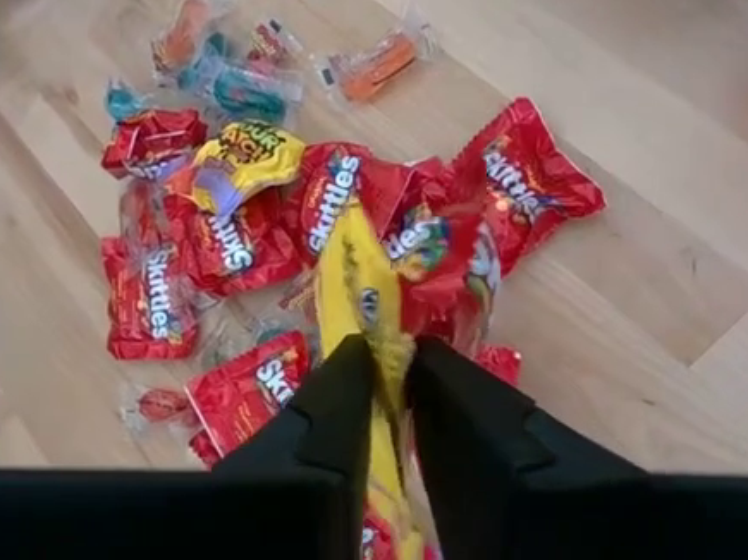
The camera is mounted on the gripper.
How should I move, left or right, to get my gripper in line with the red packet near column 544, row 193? right
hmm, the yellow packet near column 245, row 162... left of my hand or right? left
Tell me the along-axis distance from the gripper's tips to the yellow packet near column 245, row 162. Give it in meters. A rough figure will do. ~0.22 m
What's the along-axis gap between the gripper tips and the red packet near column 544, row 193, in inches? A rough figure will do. ~6 in
